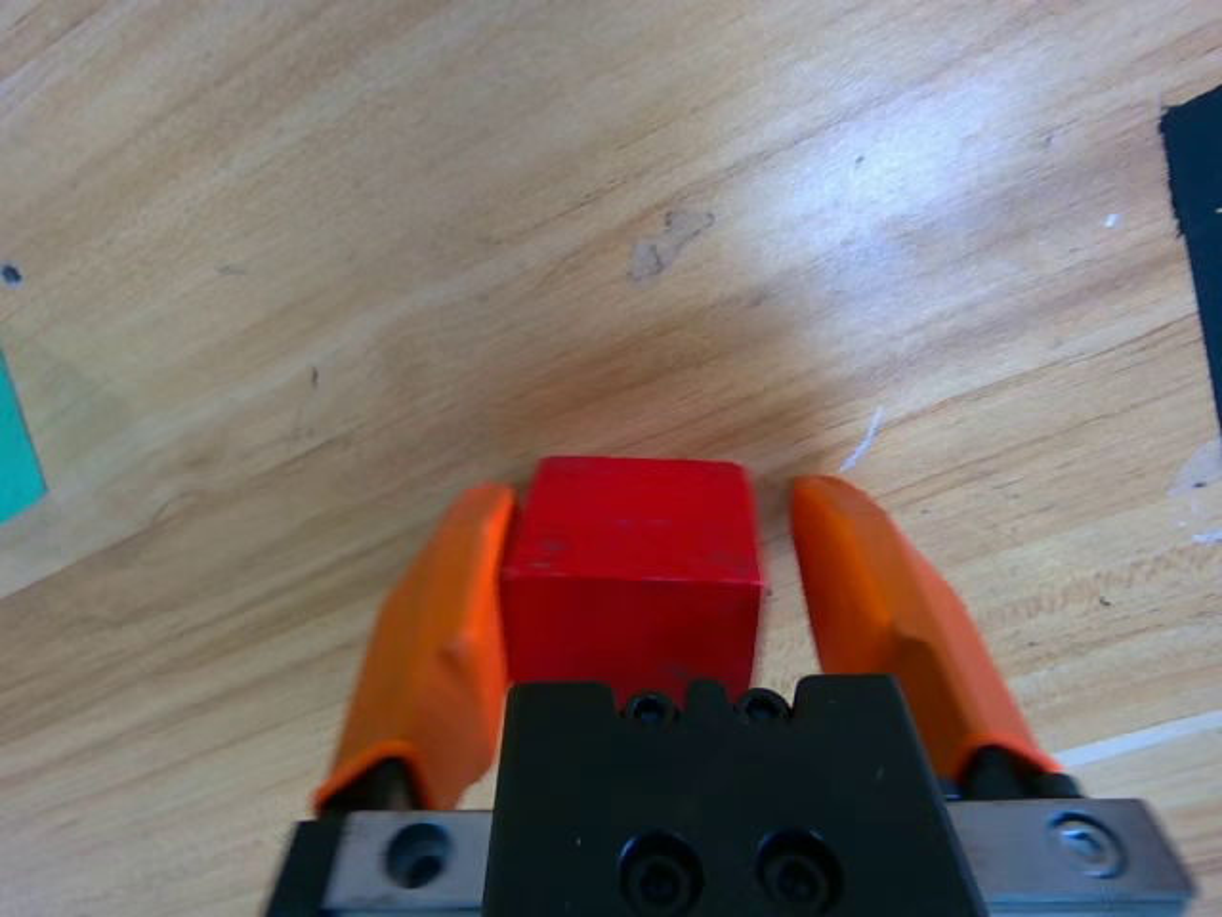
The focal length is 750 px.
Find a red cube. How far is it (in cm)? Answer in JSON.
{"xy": [631, 568], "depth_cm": 11.6}
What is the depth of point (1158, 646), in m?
0.159
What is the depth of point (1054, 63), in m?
0.113
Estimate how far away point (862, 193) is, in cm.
12.3
